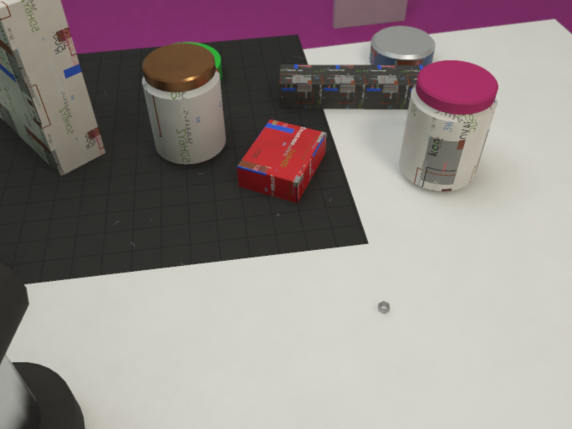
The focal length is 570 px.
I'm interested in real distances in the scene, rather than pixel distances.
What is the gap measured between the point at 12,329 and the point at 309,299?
10.19 inches

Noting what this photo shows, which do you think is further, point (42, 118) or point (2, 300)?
point (42, 118)

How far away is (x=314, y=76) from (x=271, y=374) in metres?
0.385

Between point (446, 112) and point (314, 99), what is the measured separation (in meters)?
0.209

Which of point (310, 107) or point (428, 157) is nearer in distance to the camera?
point (428, 157)

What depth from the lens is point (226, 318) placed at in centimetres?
50.8

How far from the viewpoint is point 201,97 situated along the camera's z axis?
0.588 meters

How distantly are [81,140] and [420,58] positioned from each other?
0.434 meters

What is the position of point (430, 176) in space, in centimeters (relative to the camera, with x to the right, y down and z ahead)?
(15.0, -3.9, 60.0)

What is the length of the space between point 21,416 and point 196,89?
34.3cm

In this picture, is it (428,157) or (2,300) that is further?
(428,157)

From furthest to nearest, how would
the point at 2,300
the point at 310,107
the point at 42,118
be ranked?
the point at 310,107 → the point at 42,118 → the point at 2,300

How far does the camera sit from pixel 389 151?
26.18 inches

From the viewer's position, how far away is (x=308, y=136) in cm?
63.5

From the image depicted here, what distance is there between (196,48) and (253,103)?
139 mm

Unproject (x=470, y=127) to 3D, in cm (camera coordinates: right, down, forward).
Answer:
(17.6, -8.3, 55.1)

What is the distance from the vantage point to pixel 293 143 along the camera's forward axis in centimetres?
62.7

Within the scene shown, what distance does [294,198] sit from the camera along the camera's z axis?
602 mm

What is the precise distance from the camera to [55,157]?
0.618 m

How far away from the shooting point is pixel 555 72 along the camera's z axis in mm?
778

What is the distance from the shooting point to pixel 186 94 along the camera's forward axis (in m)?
0.580

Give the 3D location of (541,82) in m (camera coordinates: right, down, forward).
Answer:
(0.335, -0.174, 0.761)

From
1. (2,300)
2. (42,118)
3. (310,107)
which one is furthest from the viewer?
(310,107)
